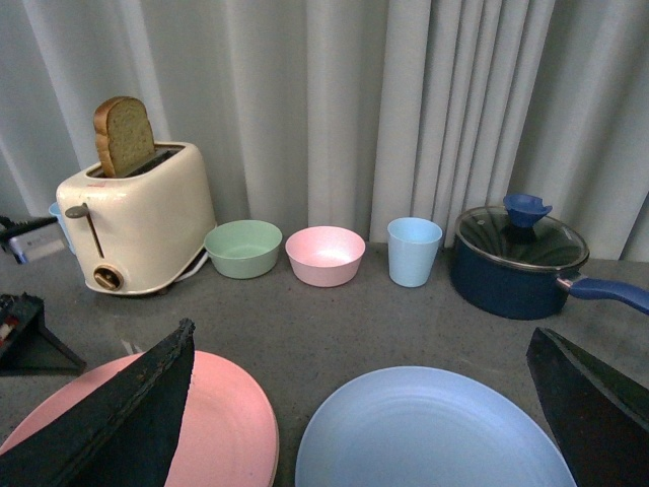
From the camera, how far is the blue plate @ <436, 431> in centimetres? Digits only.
37.9
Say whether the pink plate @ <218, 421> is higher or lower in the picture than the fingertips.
lower
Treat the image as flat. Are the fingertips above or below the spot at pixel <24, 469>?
above
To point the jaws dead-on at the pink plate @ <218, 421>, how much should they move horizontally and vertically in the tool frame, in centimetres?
10.8 to the left, 25.9 down
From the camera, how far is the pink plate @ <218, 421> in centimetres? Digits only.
37.6
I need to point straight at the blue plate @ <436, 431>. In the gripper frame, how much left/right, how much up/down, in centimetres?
9.7 to the right, 27.0 down
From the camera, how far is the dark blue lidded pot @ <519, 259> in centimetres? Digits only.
48.4
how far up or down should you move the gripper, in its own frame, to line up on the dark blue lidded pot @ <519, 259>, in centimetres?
18.4 down
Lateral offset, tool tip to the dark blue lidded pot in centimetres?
22.5 to the right
